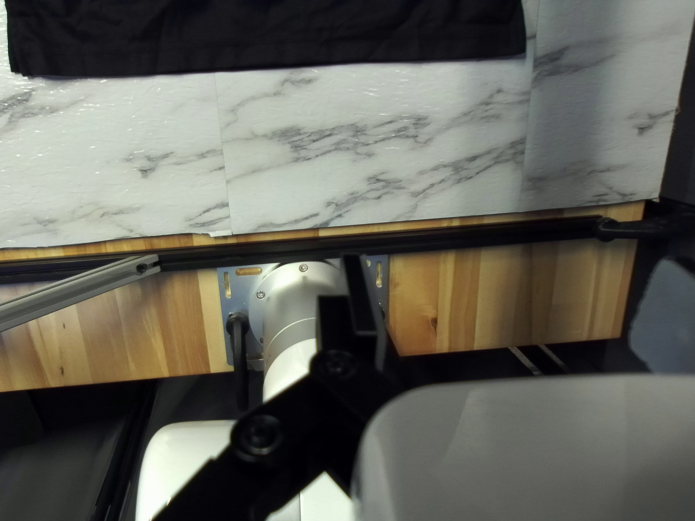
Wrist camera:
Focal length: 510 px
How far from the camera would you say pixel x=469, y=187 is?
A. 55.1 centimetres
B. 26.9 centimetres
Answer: A. 55.1 centimetres
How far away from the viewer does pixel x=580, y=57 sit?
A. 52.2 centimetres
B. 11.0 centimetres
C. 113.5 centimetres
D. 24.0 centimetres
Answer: A. 52.2 centimetres
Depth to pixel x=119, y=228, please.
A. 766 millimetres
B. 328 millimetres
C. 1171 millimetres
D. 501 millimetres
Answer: D. 501 millimetres
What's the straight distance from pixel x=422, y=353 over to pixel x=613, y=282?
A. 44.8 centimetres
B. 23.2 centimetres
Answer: B. 23.2 centimetres
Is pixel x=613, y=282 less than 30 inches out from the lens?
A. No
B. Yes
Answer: B. Yes
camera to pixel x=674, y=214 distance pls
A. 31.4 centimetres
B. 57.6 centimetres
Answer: B. 57.6 centimetres
